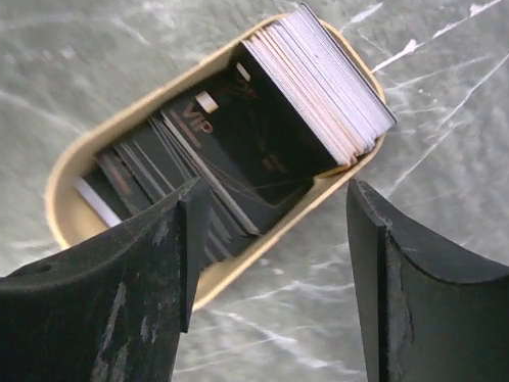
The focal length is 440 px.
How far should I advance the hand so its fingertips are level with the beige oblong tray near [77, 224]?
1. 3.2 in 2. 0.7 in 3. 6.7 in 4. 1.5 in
4. 1.5 in
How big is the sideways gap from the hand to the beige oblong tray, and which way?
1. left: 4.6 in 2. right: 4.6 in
1. left: 4.6 in
